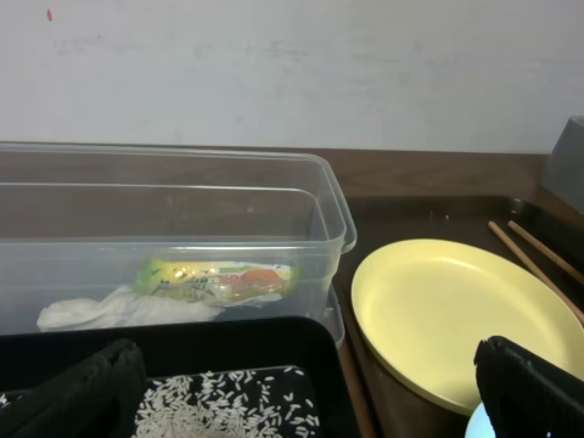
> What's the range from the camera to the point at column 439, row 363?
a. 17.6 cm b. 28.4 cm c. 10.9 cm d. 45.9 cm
b.
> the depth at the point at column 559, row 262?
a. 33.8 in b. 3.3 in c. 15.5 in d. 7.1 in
c.
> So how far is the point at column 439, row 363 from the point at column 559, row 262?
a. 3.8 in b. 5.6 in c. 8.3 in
c.
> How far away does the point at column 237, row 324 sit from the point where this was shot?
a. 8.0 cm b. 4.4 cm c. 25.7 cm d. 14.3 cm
c.
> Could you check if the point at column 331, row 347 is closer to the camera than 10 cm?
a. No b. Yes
a.
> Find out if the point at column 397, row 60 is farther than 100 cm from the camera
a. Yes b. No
b.
